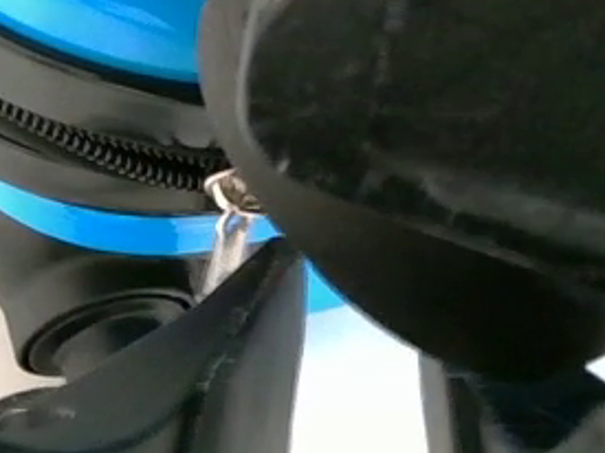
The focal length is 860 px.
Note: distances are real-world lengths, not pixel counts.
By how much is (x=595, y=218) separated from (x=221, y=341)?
0.181 feet

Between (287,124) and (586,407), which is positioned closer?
(287,124)

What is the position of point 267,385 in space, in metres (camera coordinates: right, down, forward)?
(-0.004, 0.019, 0.108)

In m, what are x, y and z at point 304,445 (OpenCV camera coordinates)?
(0.001, 0.061, 0.249)

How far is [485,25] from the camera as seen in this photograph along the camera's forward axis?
0.045 metres

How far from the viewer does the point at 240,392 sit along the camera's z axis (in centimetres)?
9.1

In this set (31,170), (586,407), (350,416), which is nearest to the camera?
(586,407)

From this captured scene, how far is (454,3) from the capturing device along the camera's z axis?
0.147 feet

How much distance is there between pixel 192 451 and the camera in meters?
0.072

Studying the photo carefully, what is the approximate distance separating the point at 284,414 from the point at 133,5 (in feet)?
0.198

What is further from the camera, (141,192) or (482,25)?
(141,192)

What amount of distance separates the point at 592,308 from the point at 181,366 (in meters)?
0.042

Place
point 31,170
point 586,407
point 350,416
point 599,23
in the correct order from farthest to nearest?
1. point 350,416
2. point 31,170
3. point 586,407
4. point 599,23

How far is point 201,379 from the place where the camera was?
0.284 ft

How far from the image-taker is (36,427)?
0.073 metres

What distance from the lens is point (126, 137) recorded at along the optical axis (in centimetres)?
13.5

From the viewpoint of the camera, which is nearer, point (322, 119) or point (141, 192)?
point (322, 119)

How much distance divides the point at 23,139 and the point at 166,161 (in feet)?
0.076

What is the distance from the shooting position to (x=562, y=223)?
0.050 metres

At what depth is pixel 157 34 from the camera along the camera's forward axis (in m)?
0.116

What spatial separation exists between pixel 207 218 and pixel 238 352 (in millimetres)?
64

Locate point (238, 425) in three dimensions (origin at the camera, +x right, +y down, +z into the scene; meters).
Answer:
(-0.006, 0.020, 0.090)
